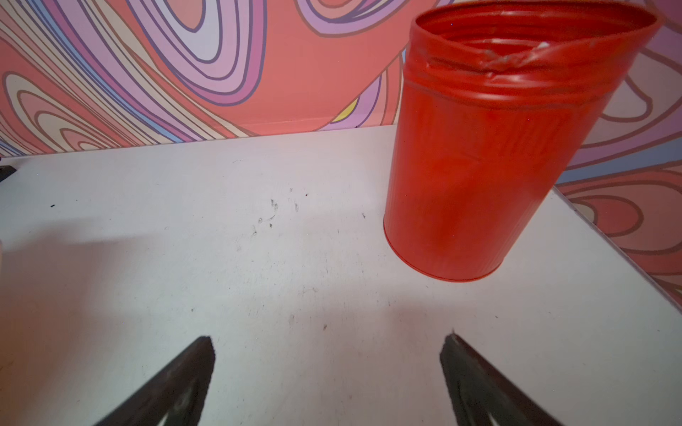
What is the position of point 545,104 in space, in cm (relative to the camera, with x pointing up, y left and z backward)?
(4.2, -9.0, -9.9)

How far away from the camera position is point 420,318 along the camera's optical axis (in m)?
0.17

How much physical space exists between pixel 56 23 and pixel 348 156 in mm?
427

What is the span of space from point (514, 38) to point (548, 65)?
9.7 centimetres

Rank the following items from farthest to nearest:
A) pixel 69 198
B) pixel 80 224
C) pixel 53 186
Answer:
pixel 53 186 > pixel 69 198 > pixel 80 224

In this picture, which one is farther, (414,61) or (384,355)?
(384,355)

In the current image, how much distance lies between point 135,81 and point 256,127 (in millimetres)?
184

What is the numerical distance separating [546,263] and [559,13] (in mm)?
165

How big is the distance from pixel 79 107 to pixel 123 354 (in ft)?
1.38

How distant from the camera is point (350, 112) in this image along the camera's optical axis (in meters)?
0.40

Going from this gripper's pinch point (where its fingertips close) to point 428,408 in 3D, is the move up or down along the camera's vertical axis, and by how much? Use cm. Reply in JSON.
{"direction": "down", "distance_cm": 5.8}

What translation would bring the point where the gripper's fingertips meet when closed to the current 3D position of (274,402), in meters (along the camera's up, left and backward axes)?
(-0.060, 0.032, -0.053)

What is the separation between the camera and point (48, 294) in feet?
0.69

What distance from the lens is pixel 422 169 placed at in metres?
0.14

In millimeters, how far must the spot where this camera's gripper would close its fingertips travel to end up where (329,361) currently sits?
79

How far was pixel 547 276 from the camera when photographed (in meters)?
0.19

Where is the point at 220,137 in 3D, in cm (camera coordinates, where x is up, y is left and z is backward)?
(12.3, 19.0, -42.1)

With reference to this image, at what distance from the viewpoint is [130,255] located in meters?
0.23

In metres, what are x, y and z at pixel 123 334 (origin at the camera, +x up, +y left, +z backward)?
(-0.088, 0.156, -0.182)

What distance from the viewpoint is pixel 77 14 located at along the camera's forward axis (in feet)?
1.03

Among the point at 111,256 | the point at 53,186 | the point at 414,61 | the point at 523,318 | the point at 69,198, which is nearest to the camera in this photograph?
the point at 414,61

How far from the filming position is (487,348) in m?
0.16

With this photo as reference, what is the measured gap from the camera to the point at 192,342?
0.17 meters

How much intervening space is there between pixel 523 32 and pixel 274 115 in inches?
12.99

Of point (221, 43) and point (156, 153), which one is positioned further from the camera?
point (156, 153)

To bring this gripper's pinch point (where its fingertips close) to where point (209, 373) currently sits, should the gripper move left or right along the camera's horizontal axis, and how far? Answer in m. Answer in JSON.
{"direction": "left", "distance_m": 0.043}

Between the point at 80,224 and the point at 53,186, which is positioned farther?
the point at 53,186
